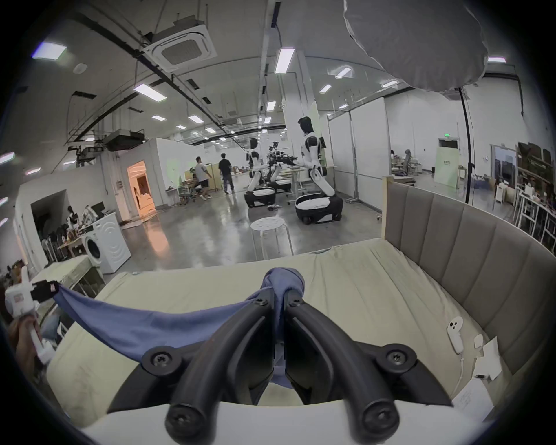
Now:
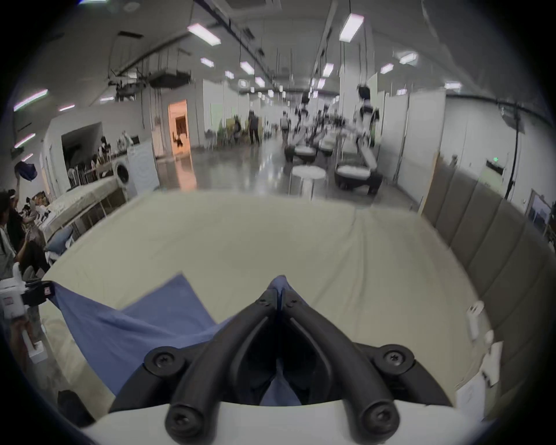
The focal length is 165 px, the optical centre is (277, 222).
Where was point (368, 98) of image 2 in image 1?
[310, 131]
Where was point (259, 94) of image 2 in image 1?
[212, 141]
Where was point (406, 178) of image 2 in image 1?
[365, 192]
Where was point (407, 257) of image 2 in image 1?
[372, 299]
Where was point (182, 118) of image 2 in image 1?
[143, 177]
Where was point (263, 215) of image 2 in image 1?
[228, 292]
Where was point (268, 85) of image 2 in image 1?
[219, 131]
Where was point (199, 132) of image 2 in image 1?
[161, 190]
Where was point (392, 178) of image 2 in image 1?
[352, 194]
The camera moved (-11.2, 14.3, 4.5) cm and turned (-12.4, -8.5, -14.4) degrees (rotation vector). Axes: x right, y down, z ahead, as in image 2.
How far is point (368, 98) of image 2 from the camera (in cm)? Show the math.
Same point in image 1: (310, 131)
Lens distortion: too large to triangulate
Depth by eye ~ 159.3 cm
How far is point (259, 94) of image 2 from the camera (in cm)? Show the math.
Same point in image 1: (212, 141)
Lens distortion: too large to triangulate
Depth by eye ~ 602.3 cm
